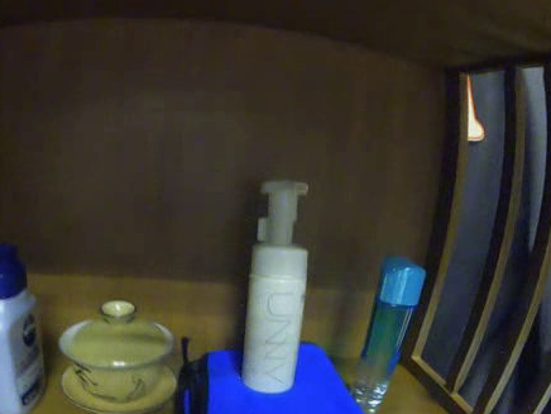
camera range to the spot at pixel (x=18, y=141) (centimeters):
30.8
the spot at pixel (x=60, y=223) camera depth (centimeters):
32.4
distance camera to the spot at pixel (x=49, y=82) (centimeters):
31.1
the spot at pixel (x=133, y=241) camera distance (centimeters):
34.1
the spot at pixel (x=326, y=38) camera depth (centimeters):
36.6
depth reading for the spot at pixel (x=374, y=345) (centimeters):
30.6
